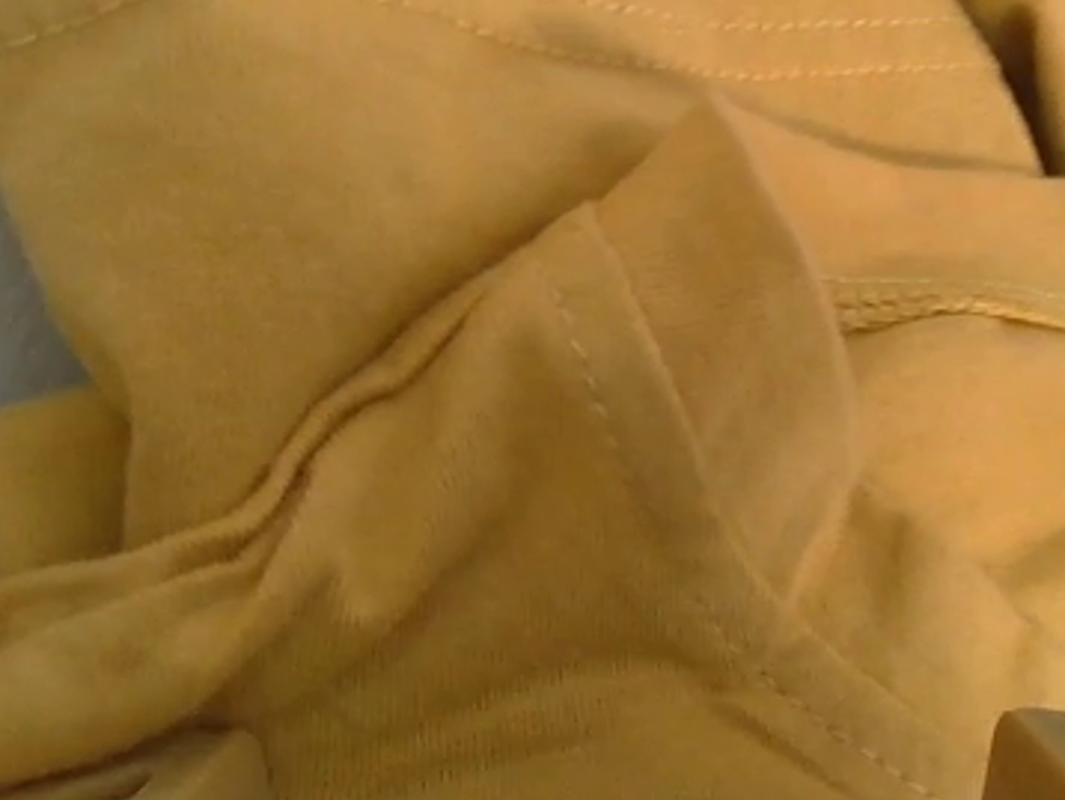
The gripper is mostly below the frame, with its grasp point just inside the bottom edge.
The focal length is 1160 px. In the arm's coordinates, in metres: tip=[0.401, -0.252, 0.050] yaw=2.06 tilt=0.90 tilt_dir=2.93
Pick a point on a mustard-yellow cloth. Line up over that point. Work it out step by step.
Mustard-yellow cloth: at (629, 411)
Spot straight below the gripper: (588, 763)
Error right in the image ≈ -0.003 m
Error up in the image ≈ 0.029 m
Image right, in the arm's axes = (cos(yaw), sin(yaw)) = (cos(2.06), sin(2.06)) = (-0.470, 0.883)
Image up, in the arm's axes = (-sin(yaw), cos(yaw)) = (-0.883, -0.470)
Move = error right × image right + error up × image up = -0.003 × (-0.470, 0.883) + 0.029 × (-0.883, -0.470) = (-0.024, -0.016) m
Goal = tip + move = (0.401, -0.252) + (-0.024, -0.016) = (0.377, -0.268) m
Length of the move = √((-0.024)² + (-0.016)²) = 0.029 m
Lined up before moving (within 0.02 m)? 0.029 ≥ 0.02, so no
